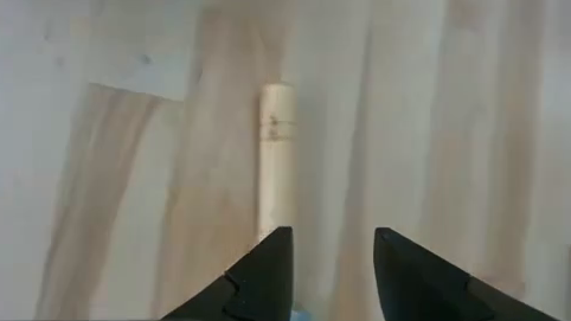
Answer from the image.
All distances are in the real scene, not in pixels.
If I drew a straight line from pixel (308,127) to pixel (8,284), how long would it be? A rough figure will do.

Around 147 mm.

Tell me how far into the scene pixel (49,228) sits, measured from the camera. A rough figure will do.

The camera is 161 mm from pixel (49,228).

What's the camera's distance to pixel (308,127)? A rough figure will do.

Its depth is about 196 mm.

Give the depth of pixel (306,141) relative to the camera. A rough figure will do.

Maybe 195 mm.

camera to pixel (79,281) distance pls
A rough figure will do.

The camera is 164 mm from pixel (79,281).

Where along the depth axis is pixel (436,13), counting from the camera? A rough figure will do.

Looks like 221 mm.

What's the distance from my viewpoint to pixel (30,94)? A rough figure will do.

164 mm, roughly.

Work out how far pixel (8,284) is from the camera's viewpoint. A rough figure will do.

Around 157 mm.

